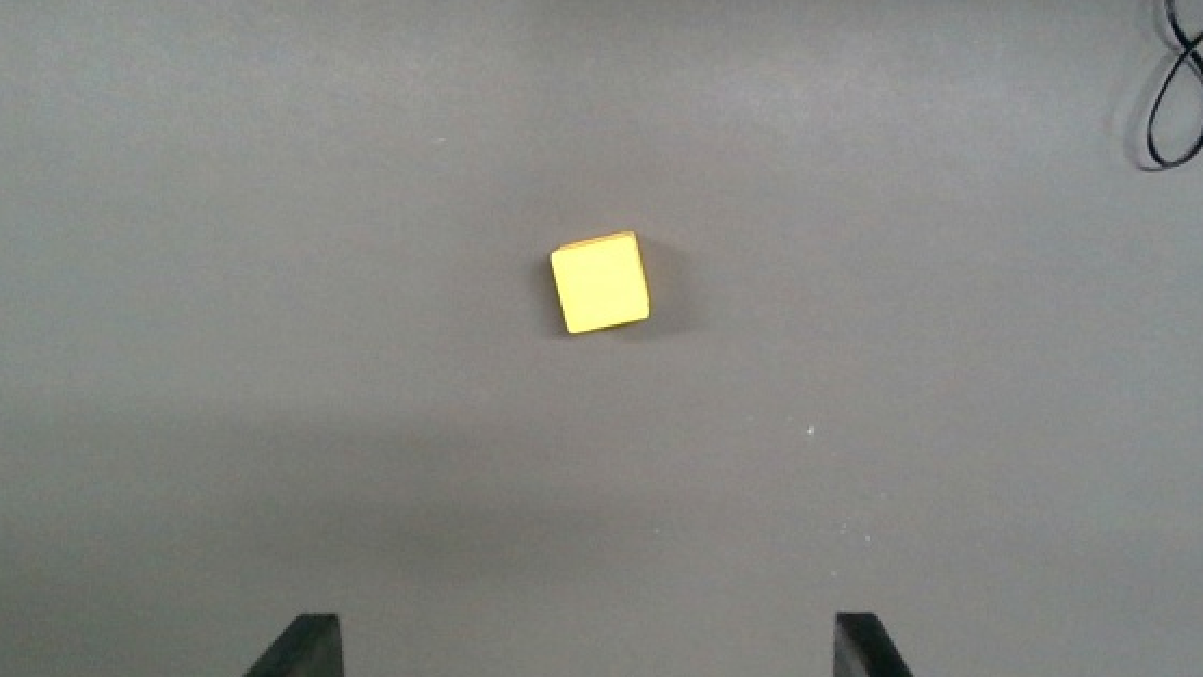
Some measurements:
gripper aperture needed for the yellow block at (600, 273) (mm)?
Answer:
51 millimetres
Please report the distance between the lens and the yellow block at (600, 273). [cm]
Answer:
50 centimetres
